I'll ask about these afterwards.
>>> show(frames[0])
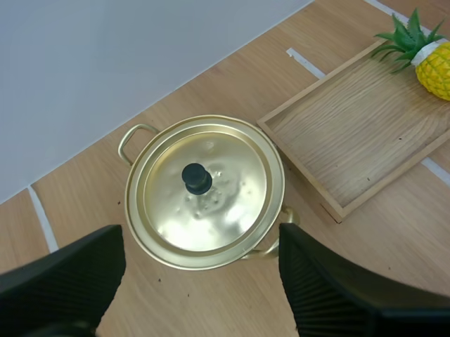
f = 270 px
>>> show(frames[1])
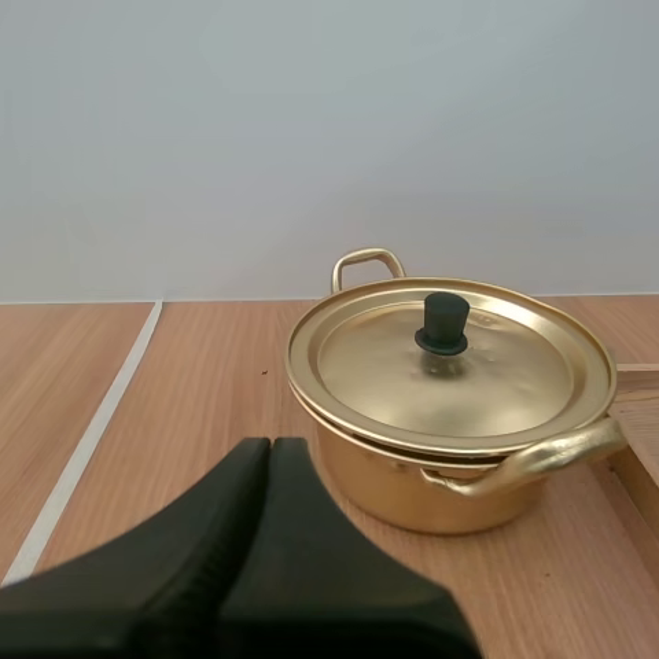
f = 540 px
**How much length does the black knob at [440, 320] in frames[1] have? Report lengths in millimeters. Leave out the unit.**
33

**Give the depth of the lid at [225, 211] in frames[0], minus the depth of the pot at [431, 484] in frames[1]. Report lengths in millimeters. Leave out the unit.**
37

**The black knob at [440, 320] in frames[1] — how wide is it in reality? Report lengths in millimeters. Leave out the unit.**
21

